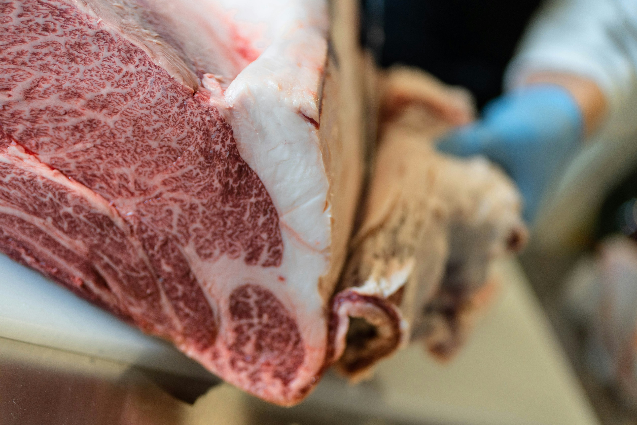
How much greater is the camera distance to the blue rubber glove near <524, 137> than to point <50, 275>? No need to be exact. Tell me briefly.

About 271 millimetres further away.

What distance separates point <50, 275> from point <171, 292>? No need to be exact. Tell me briefly.

63 millimetres or so.

What's the camera's distance to point <504, 337>? No need to be exact. Answer in a sentence.

Its depth is about 563 millimetres.

